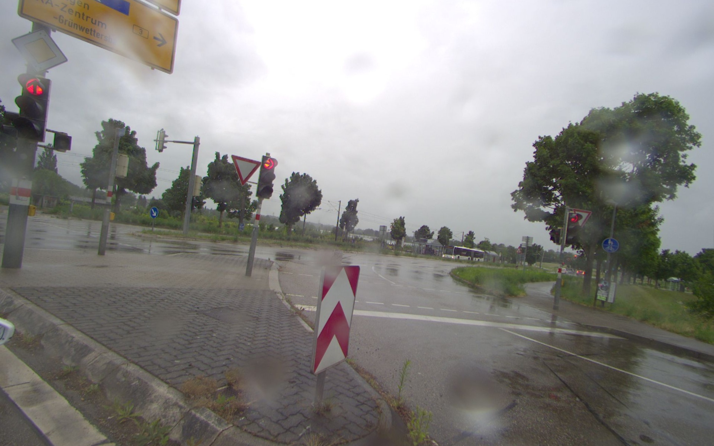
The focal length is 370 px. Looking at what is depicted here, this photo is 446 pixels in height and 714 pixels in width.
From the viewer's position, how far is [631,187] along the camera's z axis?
15366 millimetres

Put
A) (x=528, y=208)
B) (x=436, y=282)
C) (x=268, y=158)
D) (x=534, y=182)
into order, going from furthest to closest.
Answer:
(x=528, y=208)
(x=534, y=182)
(x=436, y=282)
(x=268, y=158)

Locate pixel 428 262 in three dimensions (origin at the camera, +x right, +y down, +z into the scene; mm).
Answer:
(6448, 2690, 34068)

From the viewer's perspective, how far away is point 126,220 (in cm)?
3412

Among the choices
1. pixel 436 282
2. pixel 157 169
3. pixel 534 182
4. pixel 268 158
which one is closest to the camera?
pixel 268 158

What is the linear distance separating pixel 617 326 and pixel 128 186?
4037 centimetres

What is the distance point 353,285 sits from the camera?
11842 millimetres

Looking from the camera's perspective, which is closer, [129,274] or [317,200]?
[129,274]

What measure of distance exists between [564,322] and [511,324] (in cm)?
309

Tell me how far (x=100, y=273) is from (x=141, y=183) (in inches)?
1379

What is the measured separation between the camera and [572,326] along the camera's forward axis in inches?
412

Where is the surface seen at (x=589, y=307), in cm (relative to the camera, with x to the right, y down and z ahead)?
(1011, 315, 1608)

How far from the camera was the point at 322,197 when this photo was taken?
5108 cm

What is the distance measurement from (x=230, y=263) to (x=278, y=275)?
76.8 inches

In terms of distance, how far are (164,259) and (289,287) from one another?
424 cm

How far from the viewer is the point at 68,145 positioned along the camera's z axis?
285 inches

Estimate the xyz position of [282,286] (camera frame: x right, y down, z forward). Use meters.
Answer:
(-2.01, 1.36, 9.68)

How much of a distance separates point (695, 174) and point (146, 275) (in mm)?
22519

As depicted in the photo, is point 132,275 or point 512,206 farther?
point 512,206

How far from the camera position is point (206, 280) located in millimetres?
8688

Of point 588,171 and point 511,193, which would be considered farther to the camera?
point 511,193

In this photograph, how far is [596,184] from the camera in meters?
19.2

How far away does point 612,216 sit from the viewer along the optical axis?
1833 centimetres
